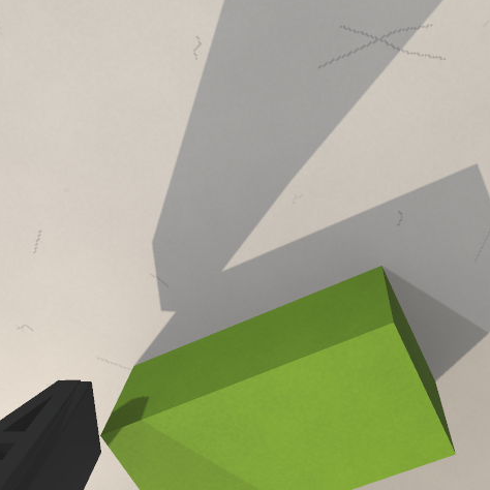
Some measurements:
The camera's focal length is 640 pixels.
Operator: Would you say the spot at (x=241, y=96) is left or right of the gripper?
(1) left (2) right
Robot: 1
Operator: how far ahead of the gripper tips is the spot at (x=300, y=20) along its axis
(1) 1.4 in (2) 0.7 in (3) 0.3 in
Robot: 2
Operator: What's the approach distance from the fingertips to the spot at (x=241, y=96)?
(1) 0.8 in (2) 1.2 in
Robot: 1
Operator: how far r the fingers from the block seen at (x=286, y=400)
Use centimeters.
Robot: 0.8 cm
